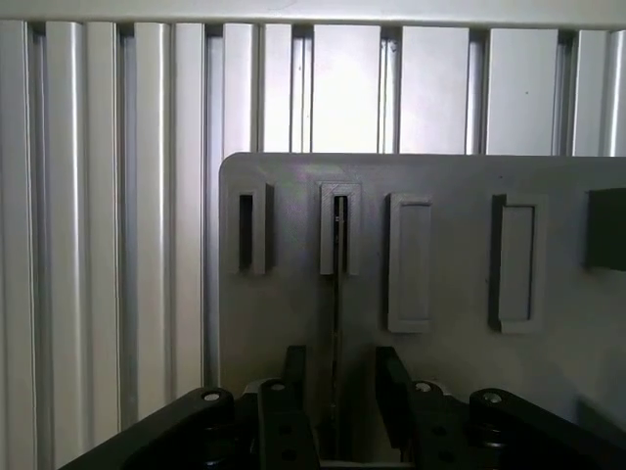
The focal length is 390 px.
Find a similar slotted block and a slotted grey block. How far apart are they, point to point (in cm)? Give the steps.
Similar slotted block: pixel (251, 230), depth ≈ 14.9 cm
Slotted grey block: pixel (339, 230), depth ≈ 14.7 cm
Gap across the image ≈ 3.4 cm
Depth gap = 14.9 - 14.7 = 0.2 cm
Straight-line distance = √(gap across the image² + depth gap²) = √(3.4² + 0.2²) = 3.4 cm
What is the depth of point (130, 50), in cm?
17.7
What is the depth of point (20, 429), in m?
0.182
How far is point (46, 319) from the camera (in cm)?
18.1
